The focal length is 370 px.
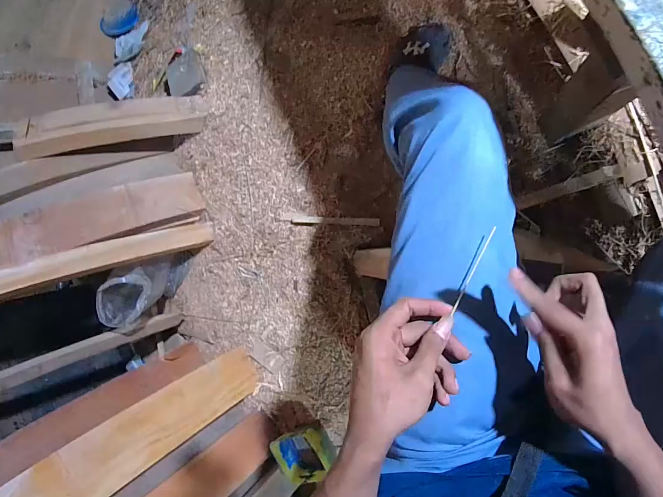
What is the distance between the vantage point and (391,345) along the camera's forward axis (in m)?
0.290

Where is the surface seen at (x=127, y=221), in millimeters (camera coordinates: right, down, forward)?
(-515, -75, 820)

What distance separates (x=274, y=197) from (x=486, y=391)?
703mm

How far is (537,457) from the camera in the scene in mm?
267

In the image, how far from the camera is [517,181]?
68.2 centimetres

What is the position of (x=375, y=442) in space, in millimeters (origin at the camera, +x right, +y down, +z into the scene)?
(29, 154, 267)

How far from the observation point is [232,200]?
0.937 meters

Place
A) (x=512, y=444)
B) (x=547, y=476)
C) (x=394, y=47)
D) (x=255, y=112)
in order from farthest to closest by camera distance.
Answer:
(x=255, y=112)
(x=394, y=47)
(x=512, y=444)
(x=547, y=476)

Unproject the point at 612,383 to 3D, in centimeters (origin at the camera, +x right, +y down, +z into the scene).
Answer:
(21.0, 10.3, 21.0)

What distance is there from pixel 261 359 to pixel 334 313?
0.248 metres

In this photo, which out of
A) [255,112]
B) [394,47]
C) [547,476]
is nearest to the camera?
[547,476]

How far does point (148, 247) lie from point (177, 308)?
311mm

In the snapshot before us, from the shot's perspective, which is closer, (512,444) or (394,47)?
(512,444)

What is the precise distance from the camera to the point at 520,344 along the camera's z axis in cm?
33.2

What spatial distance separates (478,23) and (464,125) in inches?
23.51

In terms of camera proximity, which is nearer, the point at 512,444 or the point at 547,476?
the point at 547,476

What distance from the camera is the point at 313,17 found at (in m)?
0.906

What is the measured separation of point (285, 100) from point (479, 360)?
81.0cm

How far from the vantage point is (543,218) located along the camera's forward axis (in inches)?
25.71

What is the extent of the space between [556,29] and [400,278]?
60.4 cm

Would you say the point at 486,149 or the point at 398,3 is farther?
the point at 398,3

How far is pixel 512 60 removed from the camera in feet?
2.235

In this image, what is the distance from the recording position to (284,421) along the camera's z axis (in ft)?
3.040
